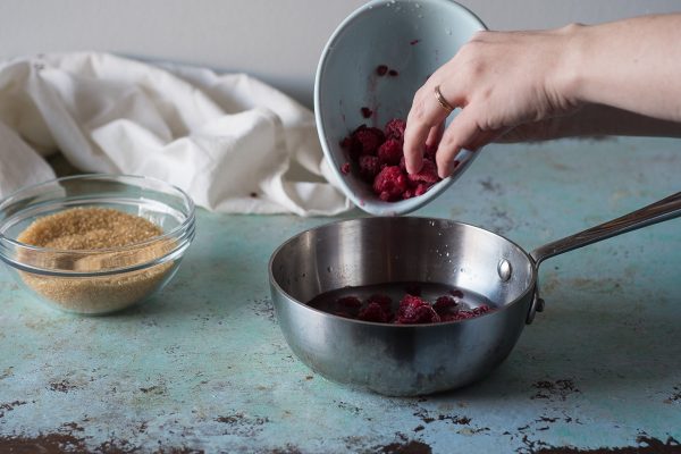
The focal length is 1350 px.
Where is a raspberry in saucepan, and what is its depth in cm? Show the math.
Pixel: (415, 311)
Edge pixels: (398, 309), (439, 317)
Span in pixels = √((439 - 398)² + (317 - 309)²) = 42 px
True span ≈ 2.9 cm
Depth = focal length × true span / span in pixels = 1350 × 2.9 / 42 = 93.2 cm
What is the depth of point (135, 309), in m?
1.04
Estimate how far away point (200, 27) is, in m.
1.35
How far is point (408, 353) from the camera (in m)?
0.87
